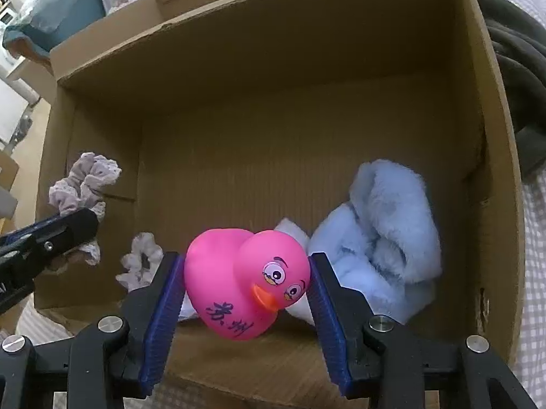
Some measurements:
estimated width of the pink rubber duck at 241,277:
4.2 centimeters
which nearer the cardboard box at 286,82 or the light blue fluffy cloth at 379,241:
the light blue fluffy cloth
